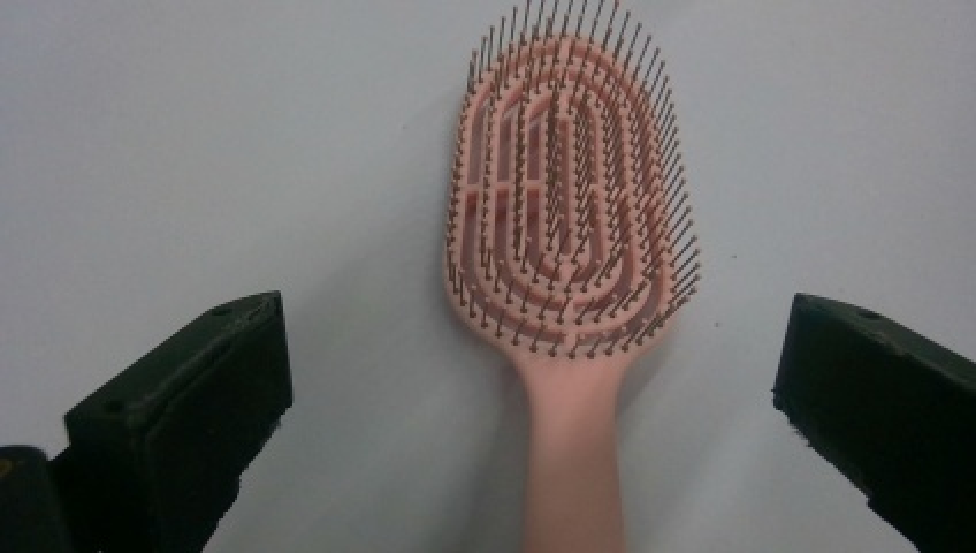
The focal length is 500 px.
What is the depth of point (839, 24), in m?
0.215
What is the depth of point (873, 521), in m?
0.134
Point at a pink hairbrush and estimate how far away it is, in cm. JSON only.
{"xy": [572, 252], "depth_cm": 14.7}
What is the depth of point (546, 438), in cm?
11.7
